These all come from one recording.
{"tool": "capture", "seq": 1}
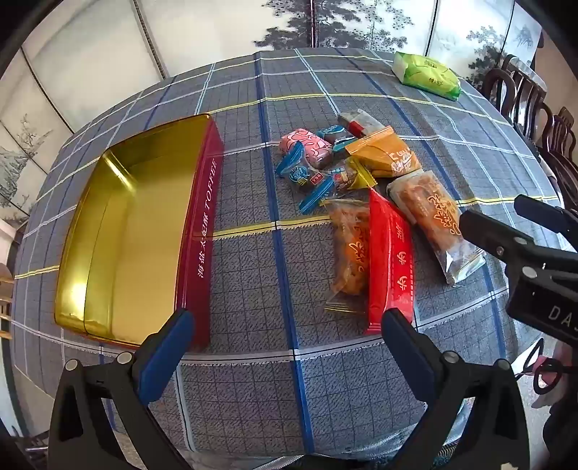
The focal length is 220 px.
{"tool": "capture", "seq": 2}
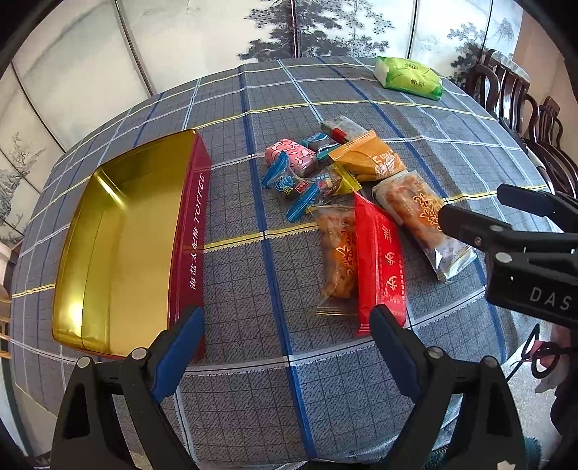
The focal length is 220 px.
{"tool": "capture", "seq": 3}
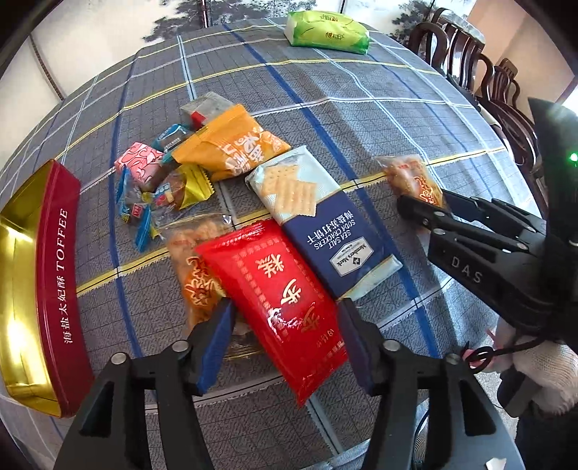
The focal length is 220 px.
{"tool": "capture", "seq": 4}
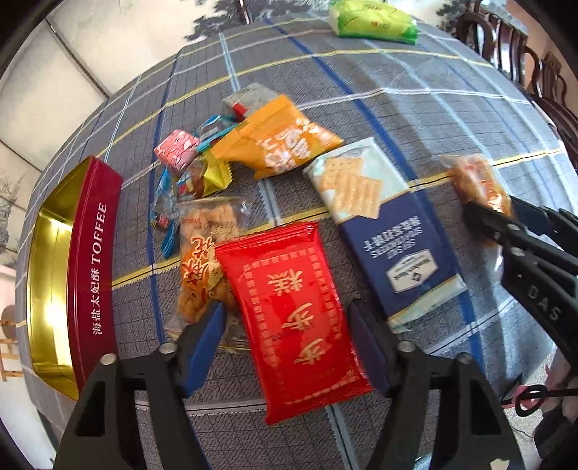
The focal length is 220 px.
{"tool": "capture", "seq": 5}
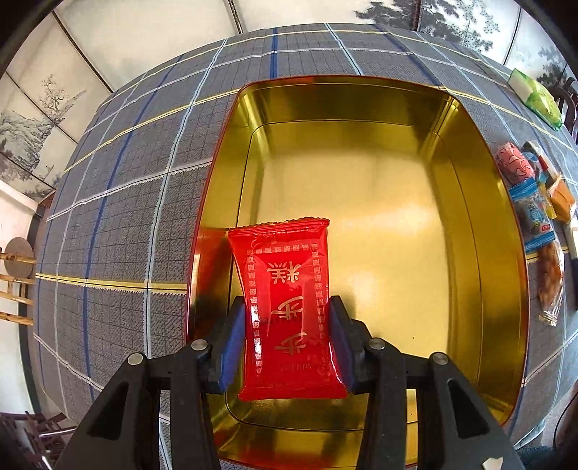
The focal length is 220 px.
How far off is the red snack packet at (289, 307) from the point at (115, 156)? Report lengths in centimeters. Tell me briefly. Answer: ~30.0 centimeters
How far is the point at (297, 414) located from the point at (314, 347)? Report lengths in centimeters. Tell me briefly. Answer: ~5.3 centimeters
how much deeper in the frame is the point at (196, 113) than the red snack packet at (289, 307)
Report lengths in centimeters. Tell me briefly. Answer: by 9.7 centimeters
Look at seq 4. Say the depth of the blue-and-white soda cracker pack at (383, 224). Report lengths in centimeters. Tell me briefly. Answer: It's 11.7 centimeters away.
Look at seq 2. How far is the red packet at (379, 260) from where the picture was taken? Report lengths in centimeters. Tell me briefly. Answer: The depth is 14.5 centimeters.
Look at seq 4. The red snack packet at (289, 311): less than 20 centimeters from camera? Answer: yes
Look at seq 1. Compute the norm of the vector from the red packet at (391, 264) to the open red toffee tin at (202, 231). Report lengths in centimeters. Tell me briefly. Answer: Around 14.5 centimeters.
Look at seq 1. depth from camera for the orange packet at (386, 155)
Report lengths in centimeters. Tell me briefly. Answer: Roughly 17.9 centimeters.
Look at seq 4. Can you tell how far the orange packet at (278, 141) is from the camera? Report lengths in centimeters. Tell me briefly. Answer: Looks like 12.1 centimeters.
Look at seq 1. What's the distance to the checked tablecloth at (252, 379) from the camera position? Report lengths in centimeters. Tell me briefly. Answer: 14.7 centimeters or so.
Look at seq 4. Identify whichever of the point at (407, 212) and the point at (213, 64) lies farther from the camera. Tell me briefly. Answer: The point at (213, 64) is the farther one.
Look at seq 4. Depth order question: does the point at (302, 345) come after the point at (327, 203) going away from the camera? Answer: no
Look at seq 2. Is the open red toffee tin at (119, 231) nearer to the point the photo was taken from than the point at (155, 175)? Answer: yes
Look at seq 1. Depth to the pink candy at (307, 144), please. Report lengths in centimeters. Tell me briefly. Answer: It's roughly 20.0 centimeters from the lens.
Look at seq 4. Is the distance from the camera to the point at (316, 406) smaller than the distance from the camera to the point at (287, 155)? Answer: yes
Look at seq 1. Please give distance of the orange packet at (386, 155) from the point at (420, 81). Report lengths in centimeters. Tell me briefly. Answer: ~29.6 centimeters
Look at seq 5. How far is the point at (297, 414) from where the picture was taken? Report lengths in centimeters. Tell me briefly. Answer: I'd estimate 10.9 centimeters.
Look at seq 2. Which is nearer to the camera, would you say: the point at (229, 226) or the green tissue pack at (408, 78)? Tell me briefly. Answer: The point at (229, 226) is the nearer one.
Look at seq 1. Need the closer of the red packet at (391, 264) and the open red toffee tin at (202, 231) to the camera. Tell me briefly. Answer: The red packet sits closer.
